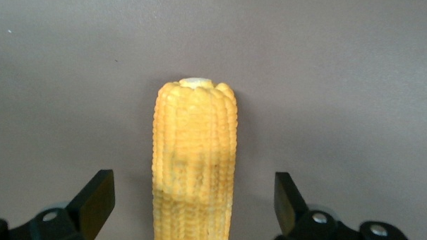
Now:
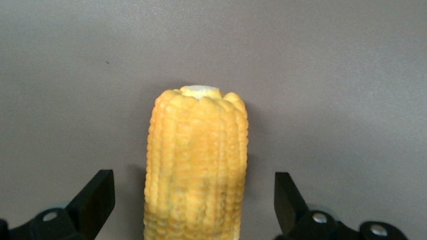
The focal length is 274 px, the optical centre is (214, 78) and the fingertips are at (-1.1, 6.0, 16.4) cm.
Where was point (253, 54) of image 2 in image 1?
[241, 49]
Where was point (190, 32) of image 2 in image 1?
[186, 32]
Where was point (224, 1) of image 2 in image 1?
[215, 4]
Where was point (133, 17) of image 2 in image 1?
[137, 21]
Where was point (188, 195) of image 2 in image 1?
[187, 167]
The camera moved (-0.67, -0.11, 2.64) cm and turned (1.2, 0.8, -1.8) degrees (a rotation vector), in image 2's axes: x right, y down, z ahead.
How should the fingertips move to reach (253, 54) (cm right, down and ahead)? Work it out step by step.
Same point in image 1: (241, 49)
Lens distortion: small
Corrected for the turn = (241, 49) rotated by (-1.2, -0.8, 1.8) degrees = (238, 56)
Disparity in x = 238 - 253 = -15 px
Pixels from centre = 238 - 214 = 24 px
Depth = (focal length * move right - pixels from centre * move ahead) / disparity = (274 * (-0.67) - 24 * 2.64) / (-15) = (-183.58 - 63.36) / (-15) = -246.94 / (-15) = 16.5 cm
Right of the camera = (x - centre x) * depth / focal length = (253 - 214) * 16.5 / 274 = 2.3 cm
Down from the camera = (y - centre y) * depth / focal length = (54 - 78) * 16.5 / 274 = -1.4 cm
Offset = (right, down, depth) - fingertips = (2.3, -1.4, 16.5) - (-1.1, 6.0, 16.4) = (3.4, -7.4, 0.1) cm
Between the fingers? no
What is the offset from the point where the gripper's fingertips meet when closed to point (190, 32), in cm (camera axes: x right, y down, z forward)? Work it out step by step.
Same point in image 1: (186, 32)
Lens distortion: small
Corrected for the turn = (186, 32) rotated by (-1.2, -0.8, 1.8) degrees = (184, 37)
Disparity in x = 184 - 190 = -6 px, too small to triangulate
Estimated depth ~ 16.4 cm
Right of the camera = (x - centre x) * depth / focal length = (190 - 214) * 16.4 / 274 = -1.4 cm
Down from the camera = (y - centre y) * depth / focal length = (32 - 78) * 16.4 / 274 = -2.8 cm
Offset = (right, down, depth) - fingertips = (-1.4, -2.8, 16.4) - (-1.1, 6.0, 16.4) = (-0.3, -8.8, 0.0) cm
Between the fingers? no
